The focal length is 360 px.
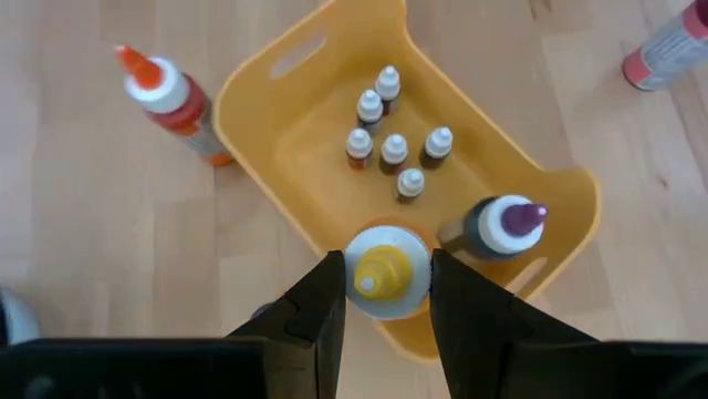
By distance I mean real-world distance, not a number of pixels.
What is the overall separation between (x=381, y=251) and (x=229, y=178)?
0.689 feet

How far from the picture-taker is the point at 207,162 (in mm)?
282

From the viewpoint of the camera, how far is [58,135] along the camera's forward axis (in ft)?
0.942

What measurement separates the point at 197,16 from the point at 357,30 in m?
0.170

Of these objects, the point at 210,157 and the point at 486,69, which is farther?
the point at 486,69

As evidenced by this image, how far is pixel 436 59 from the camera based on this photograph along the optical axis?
303 mm

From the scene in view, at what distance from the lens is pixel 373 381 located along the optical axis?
24.5 centimetres

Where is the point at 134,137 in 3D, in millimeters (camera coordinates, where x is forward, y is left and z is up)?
(287, 180, 52)

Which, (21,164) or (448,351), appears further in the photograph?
(21,164)

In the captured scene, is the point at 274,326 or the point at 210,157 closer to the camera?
the point at 274,326

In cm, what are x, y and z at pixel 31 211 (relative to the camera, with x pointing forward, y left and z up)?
(27.3, 25.1, -0.6)

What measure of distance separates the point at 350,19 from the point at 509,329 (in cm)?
21.2

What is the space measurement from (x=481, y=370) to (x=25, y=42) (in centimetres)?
42.7

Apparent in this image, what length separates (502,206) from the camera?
173mm

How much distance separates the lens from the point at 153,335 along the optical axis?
0.252m

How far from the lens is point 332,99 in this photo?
283 mm

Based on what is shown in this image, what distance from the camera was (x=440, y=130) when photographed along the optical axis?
239 millimetres
